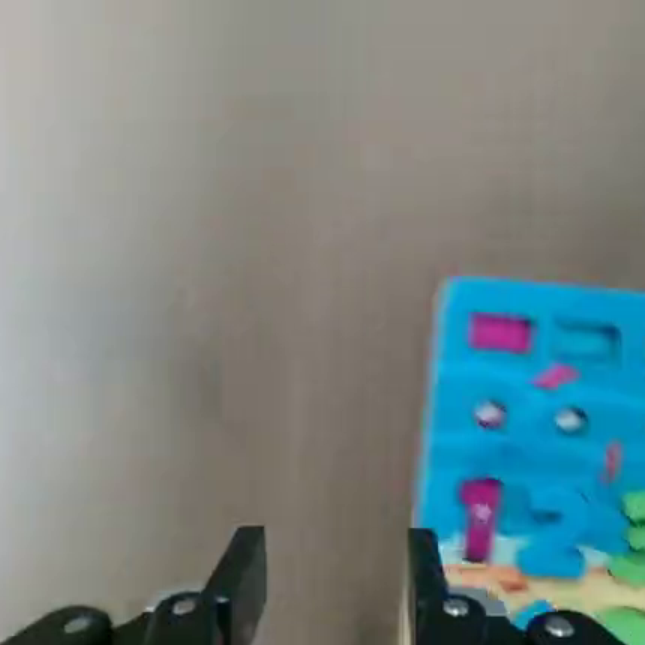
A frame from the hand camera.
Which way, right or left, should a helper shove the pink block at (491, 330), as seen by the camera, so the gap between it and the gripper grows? right
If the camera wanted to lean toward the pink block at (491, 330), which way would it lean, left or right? right
